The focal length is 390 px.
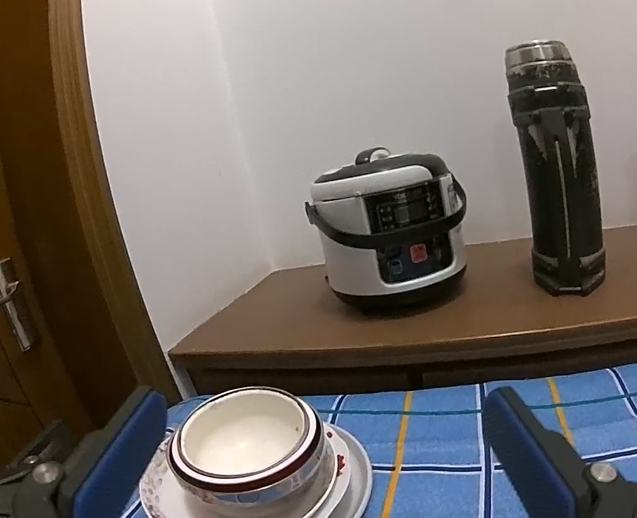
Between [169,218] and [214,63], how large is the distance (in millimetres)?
405

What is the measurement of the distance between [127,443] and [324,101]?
793 mm

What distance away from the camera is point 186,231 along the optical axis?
64.4 centimetres

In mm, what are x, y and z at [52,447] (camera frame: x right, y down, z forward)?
(-117, 80, 123)

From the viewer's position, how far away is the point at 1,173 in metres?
0.485

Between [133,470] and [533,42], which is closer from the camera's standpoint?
[133,470]

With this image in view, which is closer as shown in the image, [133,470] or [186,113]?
[133,470]

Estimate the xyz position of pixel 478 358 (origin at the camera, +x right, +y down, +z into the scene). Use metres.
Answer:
(0.185, 0.113, 0.408)

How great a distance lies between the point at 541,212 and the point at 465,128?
1.069 feet

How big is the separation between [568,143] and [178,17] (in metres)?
0.743

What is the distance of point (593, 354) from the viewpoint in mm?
356

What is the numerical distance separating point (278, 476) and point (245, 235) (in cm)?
64.5

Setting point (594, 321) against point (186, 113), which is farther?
point (186, 113)

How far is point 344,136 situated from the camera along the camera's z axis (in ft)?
2.572

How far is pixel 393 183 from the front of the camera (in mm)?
464

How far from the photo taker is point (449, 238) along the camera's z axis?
49.7 cm

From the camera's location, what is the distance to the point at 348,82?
2.447 ft

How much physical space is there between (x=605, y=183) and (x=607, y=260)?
23.5 cm

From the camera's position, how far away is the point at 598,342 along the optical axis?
0.348 metres

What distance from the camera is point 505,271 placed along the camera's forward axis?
1.865ft

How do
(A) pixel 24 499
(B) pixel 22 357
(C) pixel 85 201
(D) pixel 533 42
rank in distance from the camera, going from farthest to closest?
(B) pixel 22 357 → (C) pixel 85 201 → (D) pixel 533 42 → (A) pixel 24 499

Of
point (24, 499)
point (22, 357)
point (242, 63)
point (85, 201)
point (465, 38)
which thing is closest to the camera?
point (24, 499)

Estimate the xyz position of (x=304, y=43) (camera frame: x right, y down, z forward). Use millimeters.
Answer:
(-32, -469, 747)
